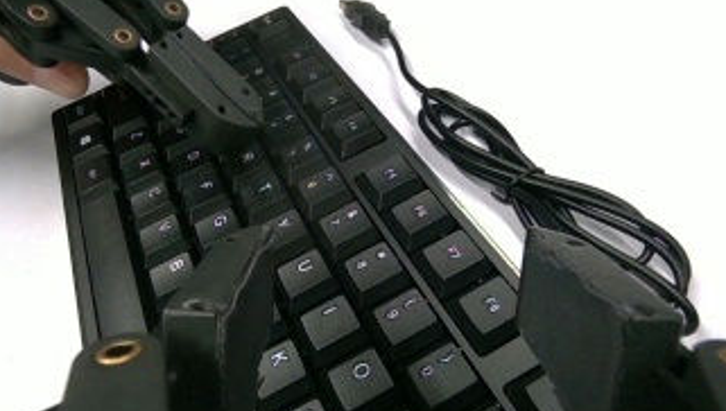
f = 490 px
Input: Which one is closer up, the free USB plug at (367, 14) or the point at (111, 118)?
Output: That would be the point at (111, 118).
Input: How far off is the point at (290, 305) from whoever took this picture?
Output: Close to 14.6 cm.
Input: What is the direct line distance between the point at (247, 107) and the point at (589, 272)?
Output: Just about 12.8 cm.
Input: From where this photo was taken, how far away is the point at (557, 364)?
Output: I'd say 8.1 cm.
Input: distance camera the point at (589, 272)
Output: 7.7 cm from the camera.
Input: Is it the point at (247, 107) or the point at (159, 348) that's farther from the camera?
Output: Farther: the point at (247, 107)
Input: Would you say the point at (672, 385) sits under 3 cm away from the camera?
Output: No.
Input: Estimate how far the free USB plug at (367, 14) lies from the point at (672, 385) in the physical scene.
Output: Looks like 23.1 cm.
